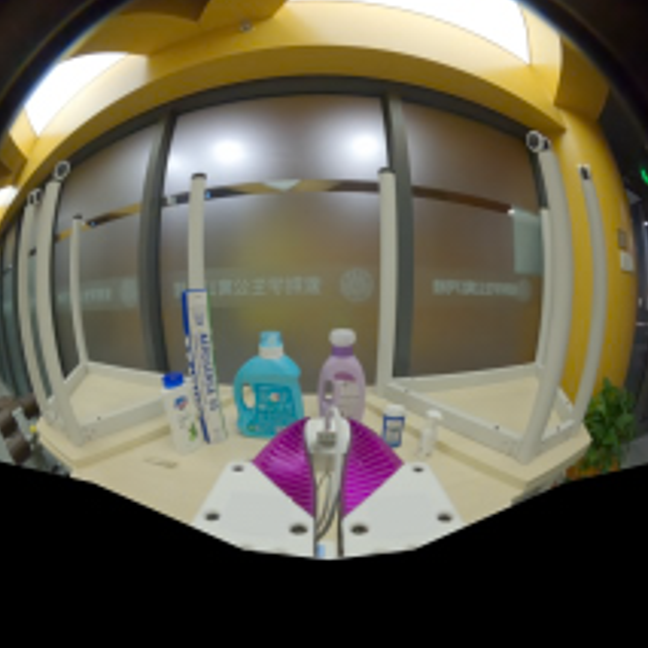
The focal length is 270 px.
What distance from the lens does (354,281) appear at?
95.9 cm

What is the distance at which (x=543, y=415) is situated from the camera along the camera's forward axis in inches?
14.92

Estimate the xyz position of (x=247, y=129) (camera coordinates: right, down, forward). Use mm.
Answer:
(-310, -777, 820)

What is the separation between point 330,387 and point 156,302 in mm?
782

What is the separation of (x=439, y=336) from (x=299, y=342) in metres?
0.562

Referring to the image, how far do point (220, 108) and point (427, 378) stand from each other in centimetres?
138.0

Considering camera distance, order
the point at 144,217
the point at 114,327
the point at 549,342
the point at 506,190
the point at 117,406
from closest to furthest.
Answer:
the point at 549,342 → the point at 117,406 → the point at 144,217 → the point at 506,190 → the point at 114,327

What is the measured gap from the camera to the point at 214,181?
0.864m

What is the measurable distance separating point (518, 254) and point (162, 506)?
151.2 cm

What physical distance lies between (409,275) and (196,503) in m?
0.903

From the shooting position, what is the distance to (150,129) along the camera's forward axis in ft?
2.515

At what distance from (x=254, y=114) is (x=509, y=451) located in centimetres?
141.3

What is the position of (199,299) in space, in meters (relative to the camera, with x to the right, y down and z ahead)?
(-0.273, -0.052, 0.536)

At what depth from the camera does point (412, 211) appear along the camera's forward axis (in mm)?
839

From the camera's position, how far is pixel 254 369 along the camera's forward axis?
24.56 inches

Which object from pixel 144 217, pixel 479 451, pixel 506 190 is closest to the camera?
pixel 479 451

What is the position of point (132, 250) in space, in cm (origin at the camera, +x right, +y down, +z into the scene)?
(-83.7, -31.1, 89.9)

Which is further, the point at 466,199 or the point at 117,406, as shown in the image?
the point at 466,199

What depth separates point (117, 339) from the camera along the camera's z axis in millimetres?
979

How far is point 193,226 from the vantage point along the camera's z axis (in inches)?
28.15

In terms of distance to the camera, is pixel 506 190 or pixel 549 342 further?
pixel 506 190

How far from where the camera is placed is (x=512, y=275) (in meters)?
0.966

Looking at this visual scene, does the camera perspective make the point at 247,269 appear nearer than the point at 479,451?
No
